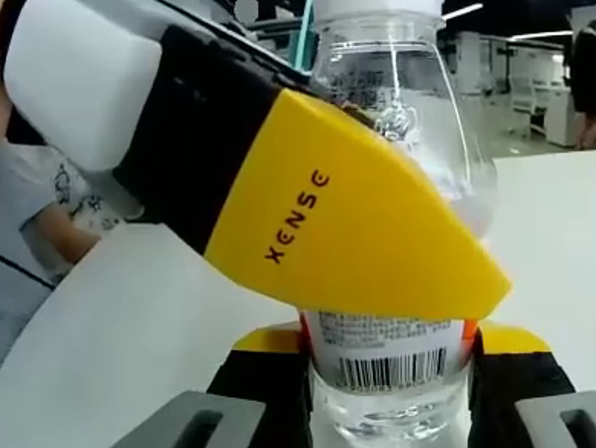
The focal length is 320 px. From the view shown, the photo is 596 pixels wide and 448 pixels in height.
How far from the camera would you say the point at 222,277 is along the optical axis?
10.65 inches

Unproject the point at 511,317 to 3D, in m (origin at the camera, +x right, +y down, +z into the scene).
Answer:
(0.129, 0.064, 0.166)

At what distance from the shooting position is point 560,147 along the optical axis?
2.714 meters

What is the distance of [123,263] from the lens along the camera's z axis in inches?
12.22

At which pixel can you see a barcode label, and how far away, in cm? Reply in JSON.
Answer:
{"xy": [379, 352], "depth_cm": 7.4}

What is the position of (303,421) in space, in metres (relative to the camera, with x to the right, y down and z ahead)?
(-0.002, 0.049, 0.071)

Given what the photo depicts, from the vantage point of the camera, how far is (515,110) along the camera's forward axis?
352.4 centimetres

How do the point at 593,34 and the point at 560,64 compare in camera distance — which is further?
the point at 560,64

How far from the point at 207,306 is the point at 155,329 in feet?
0.151

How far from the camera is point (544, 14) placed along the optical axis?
3.018m

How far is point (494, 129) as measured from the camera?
377.9 centimetres

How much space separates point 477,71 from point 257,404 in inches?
210.99

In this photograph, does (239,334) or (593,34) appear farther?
(593,34)

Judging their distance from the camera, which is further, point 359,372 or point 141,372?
point 141,372

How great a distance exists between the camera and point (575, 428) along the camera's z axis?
3.8 cm

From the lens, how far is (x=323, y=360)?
8.5cm

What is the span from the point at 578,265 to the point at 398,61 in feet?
0.799

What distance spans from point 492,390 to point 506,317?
13.4 cm
